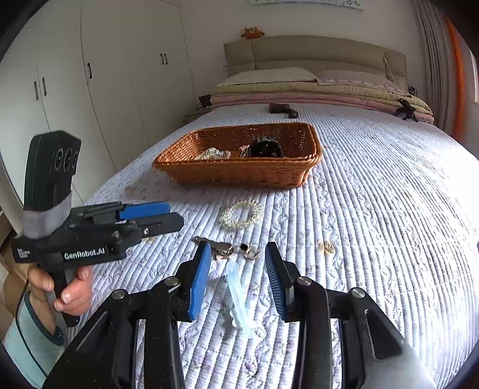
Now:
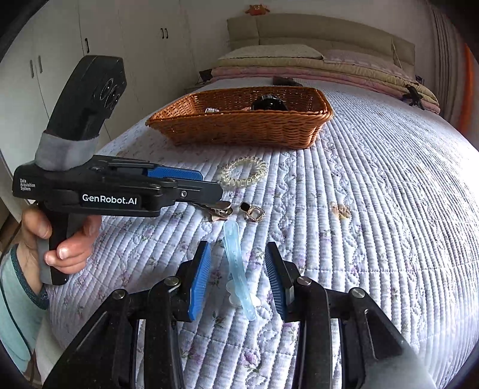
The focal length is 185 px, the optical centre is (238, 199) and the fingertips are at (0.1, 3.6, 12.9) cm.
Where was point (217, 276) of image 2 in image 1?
[222, 305]
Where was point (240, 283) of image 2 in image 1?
[240, 310]
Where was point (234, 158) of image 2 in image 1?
[234, 200]
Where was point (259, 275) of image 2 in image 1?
[255, 304]
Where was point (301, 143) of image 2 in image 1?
[294, 183]
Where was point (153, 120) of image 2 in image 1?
[159, 163]
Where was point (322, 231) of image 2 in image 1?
[308, 266]
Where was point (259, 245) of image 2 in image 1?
[255, 279]
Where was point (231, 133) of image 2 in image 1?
[231, 176]
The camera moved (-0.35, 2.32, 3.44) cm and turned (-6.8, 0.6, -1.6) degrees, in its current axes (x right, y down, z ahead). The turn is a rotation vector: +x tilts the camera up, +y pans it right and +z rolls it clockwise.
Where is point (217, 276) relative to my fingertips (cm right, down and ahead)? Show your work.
In image 1: (222, 305)
Lens distortion: too large to triangulate
Depth ~ 13.0 cm
Right of the camera ~ -1.6 cm
Down from the camera ~ 5.8 cm
Offset = (right, down, depth) - fingertips = (-1.6, 5.8, 13.0) - (0.1, 3.6, 12.9) = (-1.7, 2.2, 0.1) cm
Between the fingers? no
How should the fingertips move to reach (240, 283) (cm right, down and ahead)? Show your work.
In image 1: (240, 310)
Lens distortion: too large to triangulate
Depth ~ 11.2 cm
Right of the camera ~ 0.1 cm
Down from the camera ~ 5.5 cm
Offset = (right, down, depth) - fingertips = (0.1, 5.5, 11.2) - (0.1, 3.6, 12.9) = (0.0, 1.9, -1.7) cm
Between the fingers? maybe
